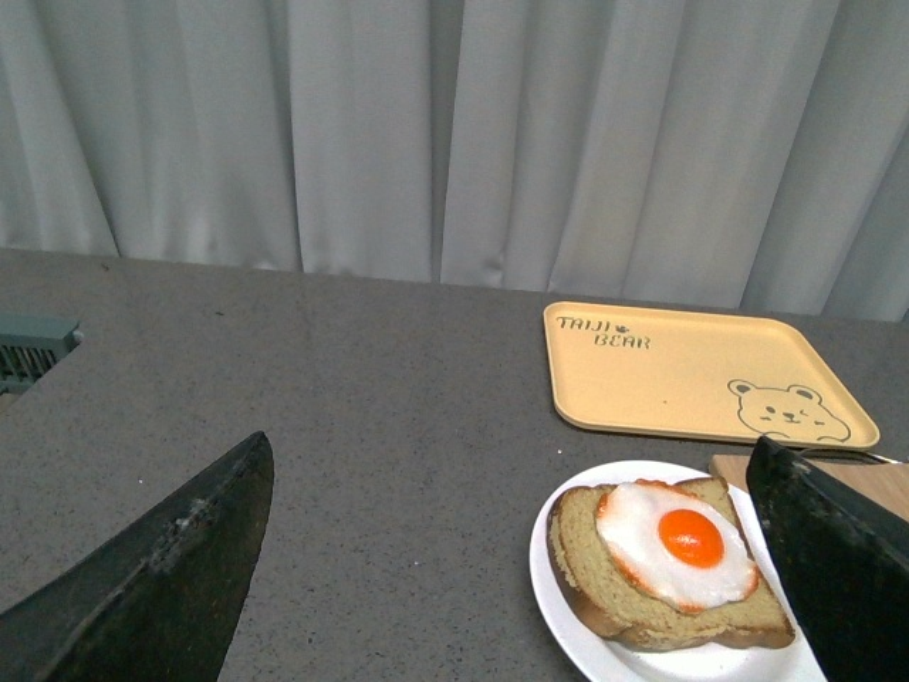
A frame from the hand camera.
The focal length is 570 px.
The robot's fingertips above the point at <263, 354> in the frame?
no

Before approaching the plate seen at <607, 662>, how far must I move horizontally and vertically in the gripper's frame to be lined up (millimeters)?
79 mm right; 253 mm down

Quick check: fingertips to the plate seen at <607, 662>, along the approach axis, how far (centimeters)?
11.2 cm

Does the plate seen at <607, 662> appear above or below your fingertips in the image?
below

